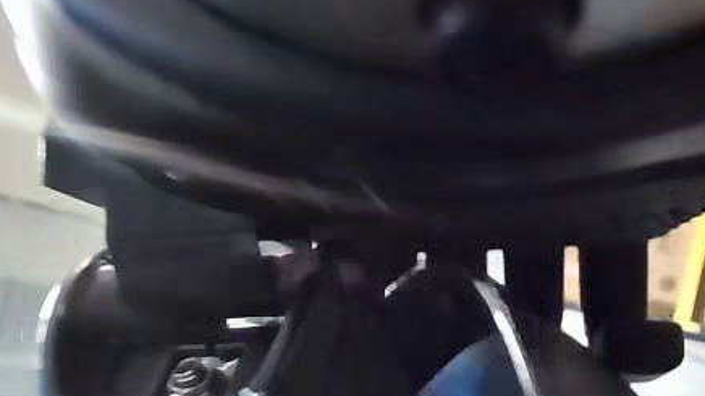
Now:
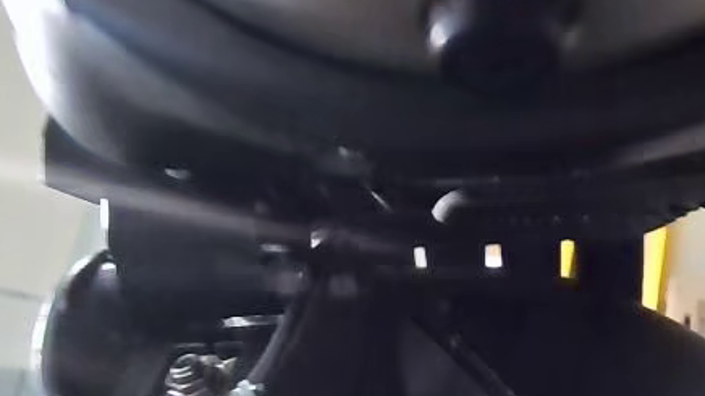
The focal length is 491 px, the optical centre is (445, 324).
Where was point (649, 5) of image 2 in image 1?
on the gripper
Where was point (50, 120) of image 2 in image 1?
on the gripper
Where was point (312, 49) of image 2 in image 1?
on the gripper
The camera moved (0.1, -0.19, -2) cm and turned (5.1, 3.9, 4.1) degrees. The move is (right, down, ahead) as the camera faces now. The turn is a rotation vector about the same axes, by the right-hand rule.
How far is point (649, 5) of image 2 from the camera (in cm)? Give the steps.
Match in image 1: it moves with the camera, so can't triangulate
Estimated depth ≈ 4.0 cm
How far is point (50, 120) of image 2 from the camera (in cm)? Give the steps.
Match in image 1: it moves with the camera, so can't triangulate
Estimated depth ≈ 5.3 cm
